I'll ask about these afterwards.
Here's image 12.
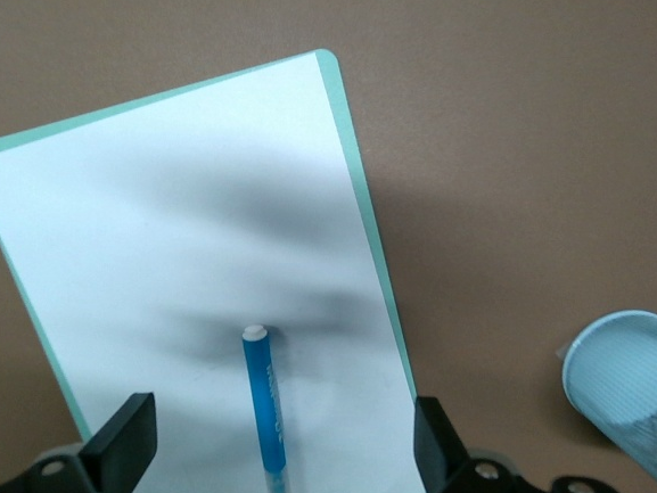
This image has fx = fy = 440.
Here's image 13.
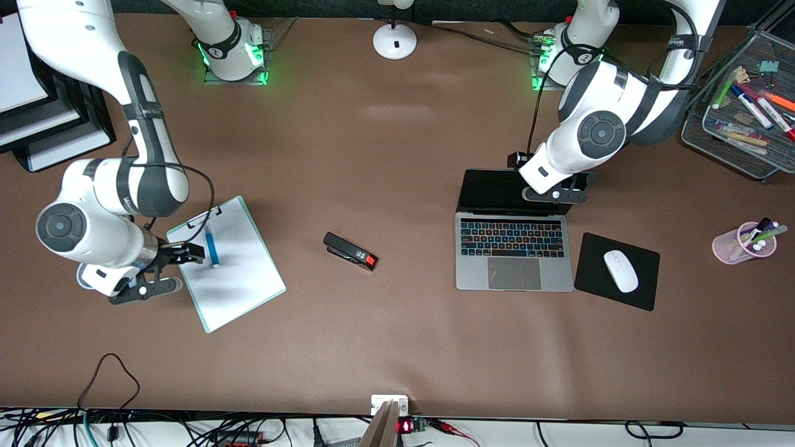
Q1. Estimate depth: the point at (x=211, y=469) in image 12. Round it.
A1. Estimated at 30 cm.

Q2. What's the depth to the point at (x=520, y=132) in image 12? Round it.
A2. About 26 cm.

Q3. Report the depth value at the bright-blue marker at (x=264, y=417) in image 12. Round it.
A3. Around 27 cm.

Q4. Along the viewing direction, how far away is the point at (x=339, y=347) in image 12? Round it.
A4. Roughly 28 cm from the viewpoint.

